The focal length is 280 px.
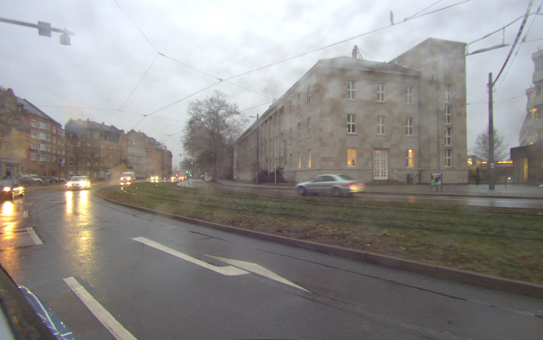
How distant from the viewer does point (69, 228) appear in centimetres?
810

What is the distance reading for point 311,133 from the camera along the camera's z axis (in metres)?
31.1

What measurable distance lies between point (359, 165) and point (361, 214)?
69.7 feet

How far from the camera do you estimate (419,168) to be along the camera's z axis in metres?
31.4

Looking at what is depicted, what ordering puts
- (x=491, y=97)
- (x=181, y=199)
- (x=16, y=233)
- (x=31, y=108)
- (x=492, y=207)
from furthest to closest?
(x=31, y=108) > (x=491, y=97) > (x=181, y=199) > (x=492, y=207) > (x=16, y=233)

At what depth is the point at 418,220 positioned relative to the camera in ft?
27.7

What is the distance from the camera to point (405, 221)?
8.08 m

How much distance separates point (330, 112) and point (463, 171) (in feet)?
53.5

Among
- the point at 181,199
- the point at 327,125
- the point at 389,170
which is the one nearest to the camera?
the point at 181,199

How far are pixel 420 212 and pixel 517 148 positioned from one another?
49820mm

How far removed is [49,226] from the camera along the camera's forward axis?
27.5 ft

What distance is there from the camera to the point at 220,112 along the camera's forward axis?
172 ft

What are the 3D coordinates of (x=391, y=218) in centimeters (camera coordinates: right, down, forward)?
(373, 144, 849)

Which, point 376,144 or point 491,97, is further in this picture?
point 376,144

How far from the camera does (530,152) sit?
42164 mm

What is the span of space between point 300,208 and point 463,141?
29.1 meters

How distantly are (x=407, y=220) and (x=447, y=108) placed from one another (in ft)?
96.5

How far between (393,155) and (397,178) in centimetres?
243

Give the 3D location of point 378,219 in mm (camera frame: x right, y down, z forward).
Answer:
(3342, 1457, 8465)

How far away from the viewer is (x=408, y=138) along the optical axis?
103ft

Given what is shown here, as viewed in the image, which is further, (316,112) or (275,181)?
(275,181)

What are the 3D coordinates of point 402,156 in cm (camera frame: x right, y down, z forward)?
(1485, -133, 3112)

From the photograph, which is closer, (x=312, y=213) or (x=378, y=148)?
(x=312, y=213)
